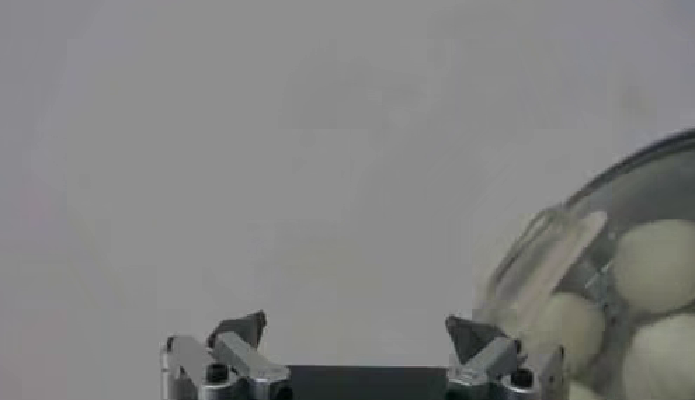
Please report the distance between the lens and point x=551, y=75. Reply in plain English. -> Close to 655 millimeters.
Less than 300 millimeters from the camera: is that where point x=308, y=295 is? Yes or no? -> No.
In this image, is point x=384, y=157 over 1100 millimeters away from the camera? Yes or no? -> No.
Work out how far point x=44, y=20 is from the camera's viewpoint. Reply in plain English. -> Roughly 666 millimeters.
